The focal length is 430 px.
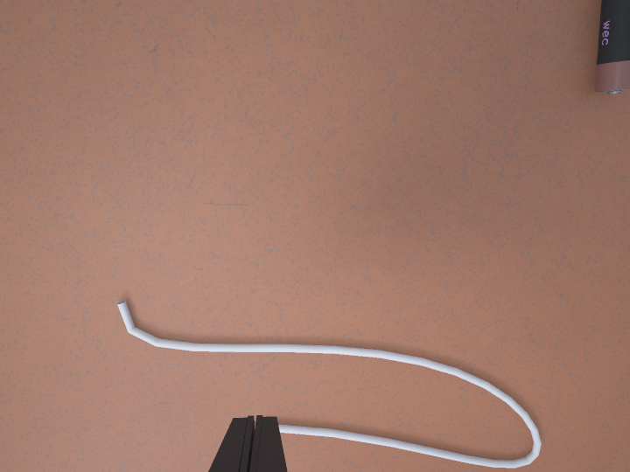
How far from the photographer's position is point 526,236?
0.684 ft

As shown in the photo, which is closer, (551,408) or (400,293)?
(400,293)

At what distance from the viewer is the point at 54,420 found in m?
0.220

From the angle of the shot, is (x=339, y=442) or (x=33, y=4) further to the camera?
(x=339, y=442)

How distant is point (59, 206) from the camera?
0.193 metres

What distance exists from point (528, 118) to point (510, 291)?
0.272ft

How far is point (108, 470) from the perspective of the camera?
0.752ft

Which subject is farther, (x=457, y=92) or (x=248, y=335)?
(x=248, y=335)

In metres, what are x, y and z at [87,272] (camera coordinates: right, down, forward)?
(-0.105, 0.017, 0.202)

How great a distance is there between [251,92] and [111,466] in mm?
204

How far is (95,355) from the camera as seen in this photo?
8.36 inches

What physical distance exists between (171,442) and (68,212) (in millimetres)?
128

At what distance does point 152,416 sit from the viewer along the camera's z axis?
223 mm

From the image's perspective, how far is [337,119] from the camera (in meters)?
0.190

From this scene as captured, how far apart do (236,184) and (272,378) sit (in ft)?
0.326

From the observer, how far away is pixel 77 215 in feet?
0.639

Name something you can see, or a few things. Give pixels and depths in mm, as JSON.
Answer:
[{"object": "battery", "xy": [613, 47], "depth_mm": 177}]

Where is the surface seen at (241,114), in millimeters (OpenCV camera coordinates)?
(-32, -52, 188)
